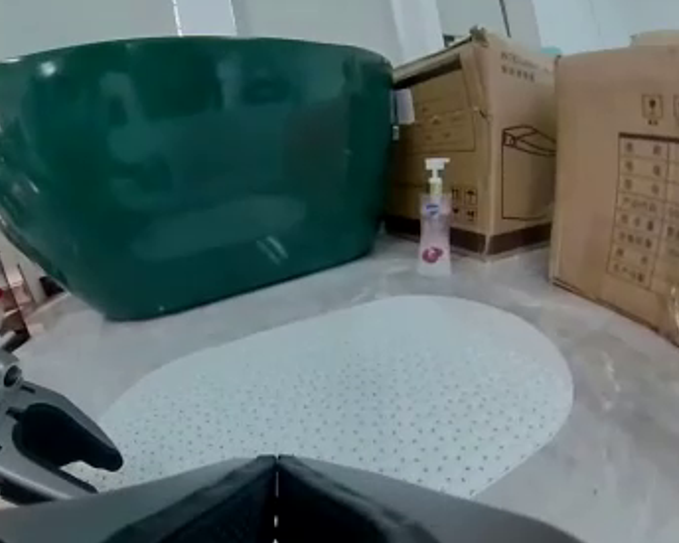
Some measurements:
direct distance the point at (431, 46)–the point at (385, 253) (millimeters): 1027
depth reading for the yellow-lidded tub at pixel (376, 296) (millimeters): not found
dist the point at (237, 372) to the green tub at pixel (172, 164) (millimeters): 389
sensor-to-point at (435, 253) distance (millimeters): 649
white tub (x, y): can't see any white tub
